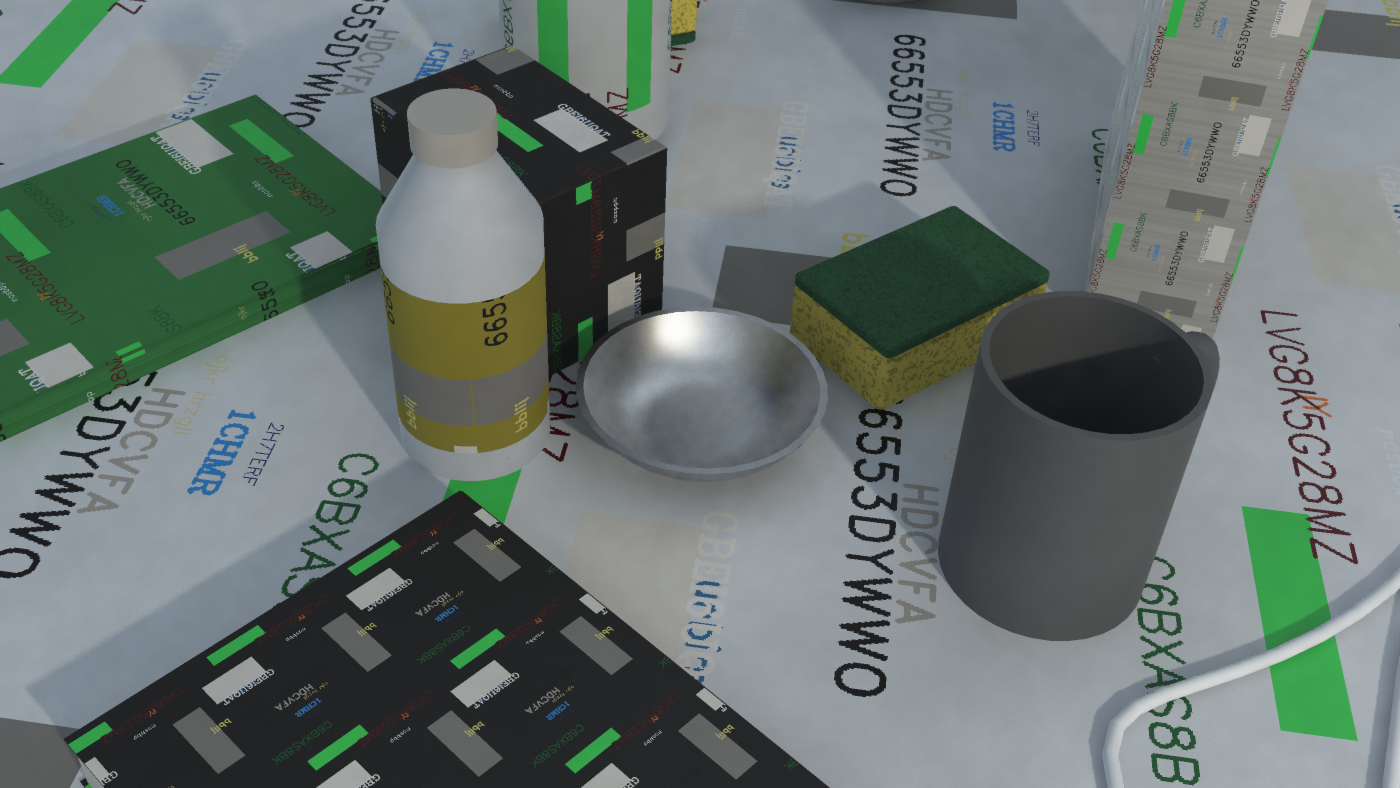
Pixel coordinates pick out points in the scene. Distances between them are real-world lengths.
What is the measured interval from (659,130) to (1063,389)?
29.0cm

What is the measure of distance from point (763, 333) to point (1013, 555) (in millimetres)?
158

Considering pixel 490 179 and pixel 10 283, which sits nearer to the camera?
pixel 490 179

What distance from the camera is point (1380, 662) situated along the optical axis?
21.58 inches

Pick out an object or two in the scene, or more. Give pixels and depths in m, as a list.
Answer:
- bowl [701,393]: 0.635 m
- bottle [465,295]: 0.537 m

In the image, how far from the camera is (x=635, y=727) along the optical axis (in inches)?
19.12

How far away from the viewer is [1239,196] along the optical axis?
0.625 metres

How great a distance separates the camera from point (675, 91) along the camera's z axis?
821mm

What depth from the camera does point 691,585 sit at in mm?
562

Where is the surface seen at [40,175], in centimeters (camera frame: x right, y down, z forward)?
(-30.6, -10.1, 71.4)

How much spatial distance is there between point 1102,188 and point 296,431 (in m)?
0.391

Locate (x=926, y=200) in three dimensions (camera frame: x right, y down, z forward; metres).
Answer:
(0.111, -0.095, 0.754)

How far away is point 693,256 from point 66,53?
1.228ft

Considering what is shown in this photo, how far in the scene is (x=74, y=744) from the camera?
47.2 centimetres

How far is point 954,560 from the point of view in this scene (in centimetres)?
55.8

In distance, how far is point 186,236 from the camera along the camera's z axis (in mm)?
683

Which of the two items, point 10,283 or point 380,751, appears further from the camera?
point 10,283

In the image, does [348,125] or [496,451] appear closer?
[496,451]
